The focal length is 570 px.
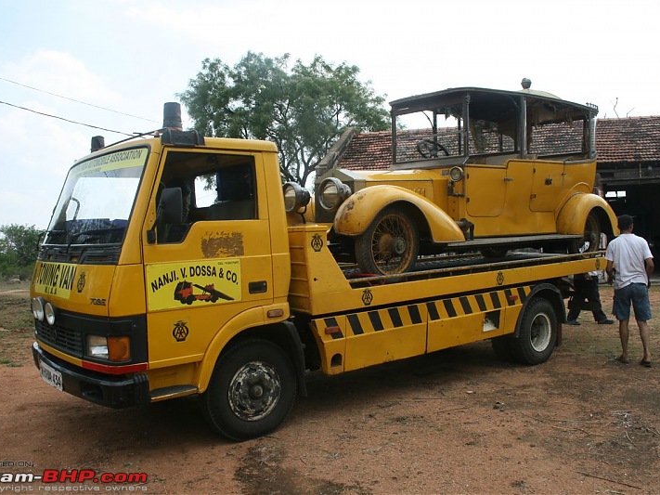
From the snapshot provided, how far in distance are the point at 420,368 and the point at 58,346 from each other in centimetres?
409

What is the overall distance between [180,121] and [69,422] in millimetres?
2844

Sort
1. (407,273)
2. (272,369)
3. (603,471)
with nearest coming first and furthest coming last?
(603,471)
(272,369)
(407,273)

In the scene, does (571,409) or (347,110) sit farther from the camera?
(347,110)

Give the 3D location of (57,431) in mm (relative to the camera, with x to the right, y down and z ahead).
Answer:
(-2308, 1555, 4873)

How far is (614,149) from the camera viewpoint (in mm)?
16265

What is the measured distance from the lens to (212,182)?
470cm

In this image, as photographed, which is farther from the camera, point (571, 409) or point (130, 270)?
point (571, 409)

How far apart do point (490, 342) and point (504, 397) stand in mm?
2998

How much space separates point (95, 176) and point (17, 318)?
790 centimetres

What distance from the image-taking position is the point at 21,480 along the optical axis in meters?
3.92

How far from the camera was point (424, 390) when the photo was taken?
5.91m

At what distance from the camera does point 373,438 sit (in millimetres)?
4540

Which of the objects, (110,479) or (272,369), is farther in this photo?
(272,369)

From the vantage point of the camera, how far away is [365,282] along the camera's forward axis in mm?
5259

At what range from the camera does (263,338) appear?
470 cm

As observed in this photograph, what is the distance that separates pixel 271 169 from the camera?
470cm

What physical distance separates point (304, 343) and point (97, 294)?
188cm

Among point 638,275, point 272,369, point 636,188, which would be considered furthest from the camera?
point 636,188

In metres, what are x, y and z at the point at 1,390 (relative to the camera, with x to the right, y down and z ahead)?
(-3.51, 1.53, 6.17)

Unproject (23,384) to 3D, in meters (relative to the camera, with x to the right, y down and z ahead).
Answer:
(-3.39, 1.52, 6.39)

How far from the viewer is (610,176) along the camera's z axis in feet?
52.0

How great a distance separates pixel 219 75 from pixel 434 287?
21.4m
